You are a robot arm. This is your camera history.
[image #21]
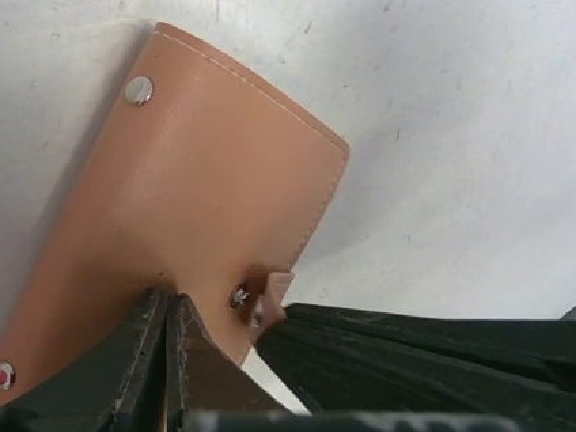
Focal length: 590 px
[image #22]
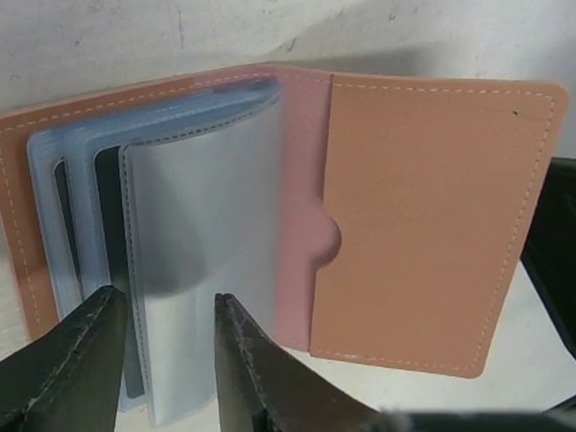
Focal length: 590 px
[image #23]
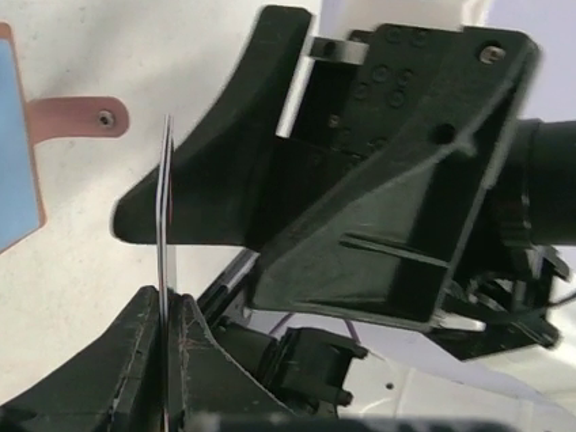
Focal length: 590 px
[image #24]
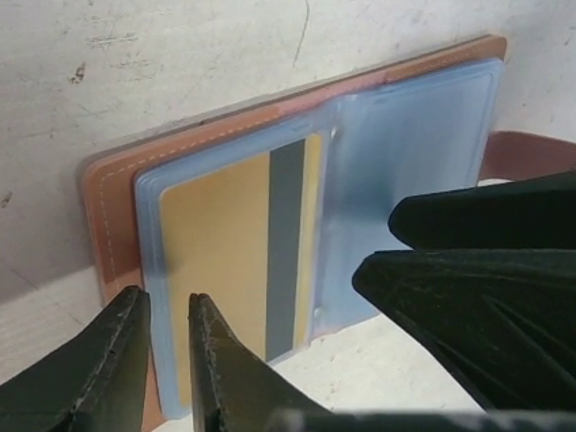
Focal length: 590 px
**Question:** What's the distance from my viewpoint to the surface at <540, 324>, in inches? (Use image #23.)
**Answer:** 13.3 inches.

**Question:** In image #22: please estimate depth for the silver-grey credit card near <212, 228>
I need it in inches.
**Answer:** 6.2 inches.

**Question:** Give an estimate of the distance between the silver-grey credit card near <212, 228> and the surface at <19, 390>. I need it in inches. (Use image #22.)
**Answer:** 3.4 inches.

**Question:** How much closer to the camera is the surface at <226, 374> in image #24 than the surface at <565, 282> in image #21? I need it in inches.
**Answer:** 15.6 inches.

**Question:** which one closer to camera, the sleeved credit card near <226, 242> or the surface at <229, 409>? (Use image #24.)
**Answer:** The surface at <229, 409>.

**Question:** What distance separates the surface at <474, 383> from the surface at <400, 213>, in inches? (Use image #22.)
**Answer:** 7.5 inches.

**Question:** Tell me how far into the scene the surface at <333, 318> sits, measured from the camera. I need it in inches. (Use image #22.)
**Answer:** 8.0 inches.

